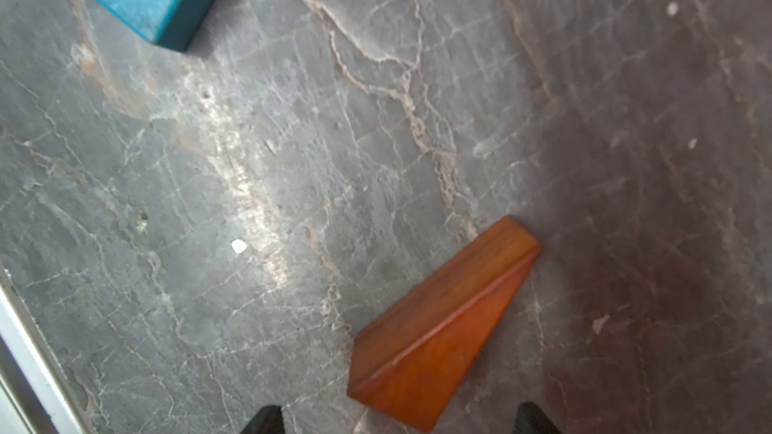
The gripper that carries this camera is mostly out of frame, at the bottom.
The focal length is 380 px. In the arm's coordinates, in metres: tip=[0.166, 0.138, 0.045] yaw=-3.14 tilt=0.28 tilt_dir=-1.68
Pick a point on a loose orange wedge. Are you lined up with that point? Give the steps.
Loose orange wedge: at (443, 331)
Where the gripper would land: (395, 409)
Offset right in the picture ≈ 0.012 m
Offset up in the picture ≈ 0.022 m
Picture right, in the arm's axes = (cos(yaw), sin(yaw)) = (cos(-3.14), sin(-3.14)) = (-1.000, -0.002)
Picture up, in the arm's axes = (-sin(yaw), cos(yaw)) = (0.002, -1.000)
Move = offset right * picture right + offset up * picture up = 0.012 * (-1.000, -0.002) + 0.022 * (0.002, -1.000) = (-0.012, -0.022) m
Target = tip + move = (0.166, 0.138) + (-0.012, -0.022) = (0.154, 0.116) m
Length of the move = sqrt((-0.012)^2 + (-0.022)^2) = 0.025 m
Lined up (within 0.02 m)? 0.025 >= 0.02, so no
